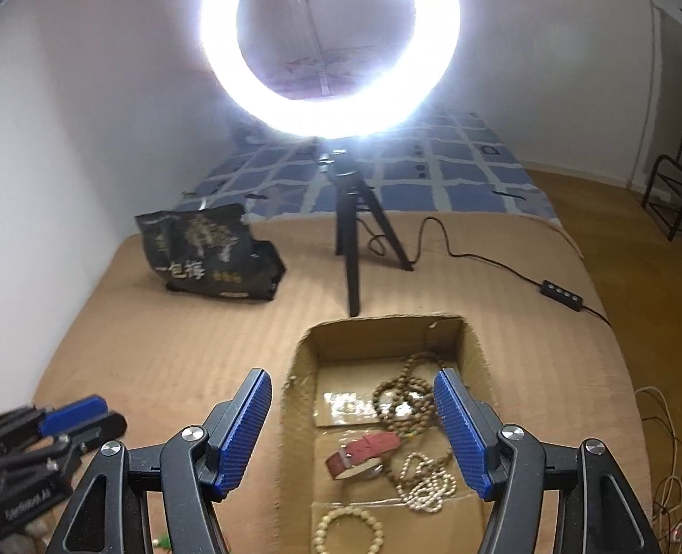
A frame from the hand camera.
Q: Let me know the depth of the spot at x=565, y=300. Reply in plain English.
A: About 0.335 m.
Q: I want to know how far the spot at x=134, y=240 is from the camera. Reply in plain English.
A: Approximately 0.616 m.
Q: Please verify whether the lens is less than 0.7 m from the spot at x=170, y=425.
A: Yes
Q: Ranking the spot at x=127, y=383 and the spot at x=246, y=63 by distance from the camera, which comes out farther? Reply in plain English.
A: The spot at x=127, y=383, it's more distant.
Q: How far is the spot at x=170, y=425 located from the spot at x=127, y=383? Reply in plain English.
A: Close to 0.119 m.
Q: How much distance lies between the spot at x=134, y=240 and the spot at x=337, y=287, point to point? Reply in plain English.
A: Around 0.551 m, point to point.
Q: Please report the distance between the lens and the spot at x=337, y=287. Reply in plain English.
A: It's roughly 0.425 m from the lens.
